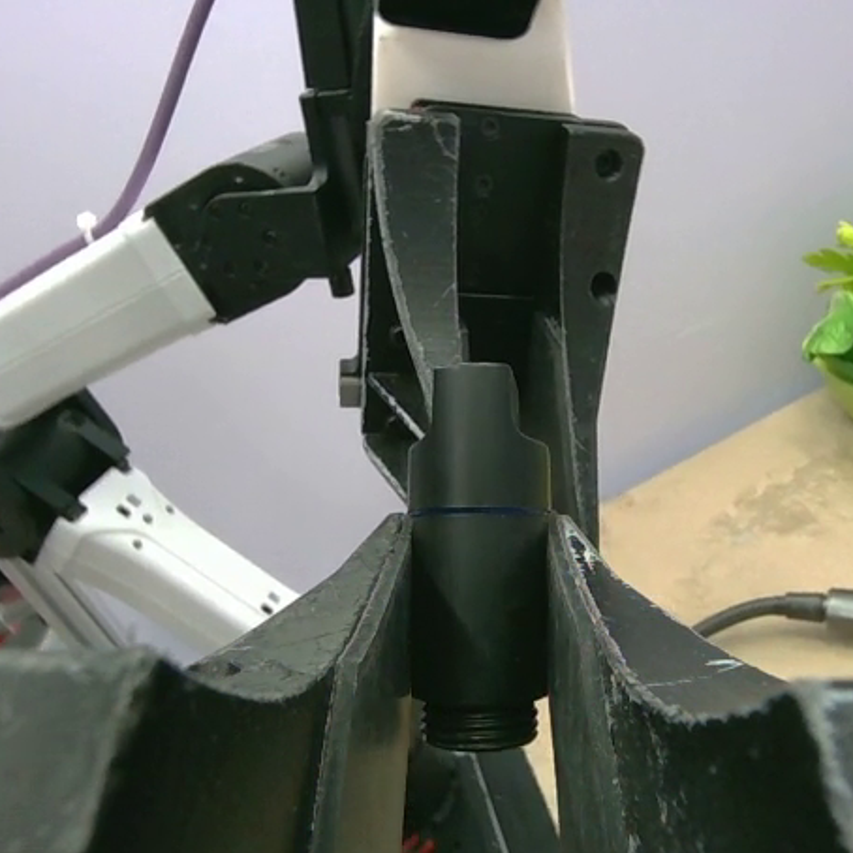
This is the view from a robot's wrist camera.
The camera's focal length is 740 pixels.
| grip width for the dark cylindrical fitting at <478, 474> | 22 mm |
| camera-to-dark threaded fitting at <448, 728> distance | 121 mm |
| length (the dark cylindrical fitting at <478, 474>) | 63 mm |
